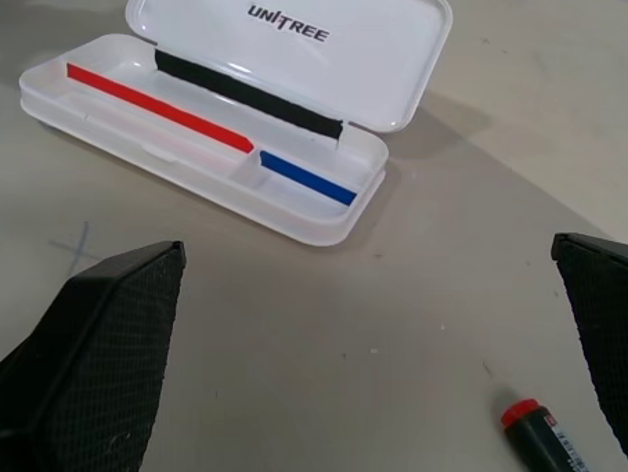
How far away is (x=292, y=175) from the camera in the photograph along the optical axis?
285 mm

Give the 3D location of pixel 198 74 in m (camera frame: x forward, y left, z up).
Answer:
(0.326, 0.069, 0.098)

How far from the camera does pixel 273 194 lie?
0.902 ft

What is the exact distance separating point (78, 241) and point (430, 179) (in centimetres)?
19.0

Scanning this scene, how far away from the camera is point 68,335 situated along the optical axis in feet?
0.216

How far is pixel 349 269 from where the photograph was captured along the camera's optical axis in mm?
256

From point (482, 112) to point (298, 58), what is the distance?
0.145 meters

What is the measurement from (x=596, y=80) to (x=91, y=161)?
15.39 inches

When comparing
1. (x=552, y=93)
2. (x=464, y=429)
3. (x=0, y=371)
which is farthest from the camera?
(x=552, y=93)

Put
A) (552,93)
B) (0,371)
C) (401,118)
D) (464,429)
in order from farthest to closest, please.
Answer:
1. (552,93)
2. (401,118)
3. (464,429)
4. (0,371)

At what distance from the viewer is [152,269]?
3.45 inches

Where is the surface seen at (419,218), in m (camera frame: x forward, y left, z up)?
(0.290, -0.056, 0.010)

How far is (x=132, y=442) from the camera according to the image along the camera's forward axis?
0.254 ft

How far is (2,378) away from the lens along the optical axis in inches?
2.42

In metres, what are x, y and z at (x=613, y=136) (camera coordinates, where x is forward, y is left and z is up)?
(0.379, -0.214, 0.071)

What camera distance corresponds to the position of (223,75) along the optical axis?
0.321 meters

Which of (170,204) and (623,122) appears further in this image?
(623,122)

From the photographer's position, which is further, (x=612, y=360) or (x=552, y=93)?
(x=552, y=93)

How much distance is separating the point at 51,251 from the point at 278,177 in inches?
4.42

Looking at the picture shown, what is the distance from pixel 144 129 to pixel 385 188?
0.135 m

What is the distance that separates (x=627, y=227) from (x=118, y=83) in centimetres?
30.3

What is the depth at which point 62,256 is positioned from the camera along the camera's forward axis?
24.2 centimetres

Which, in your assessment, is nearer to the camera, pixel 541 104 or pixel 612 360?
pixel 612 360
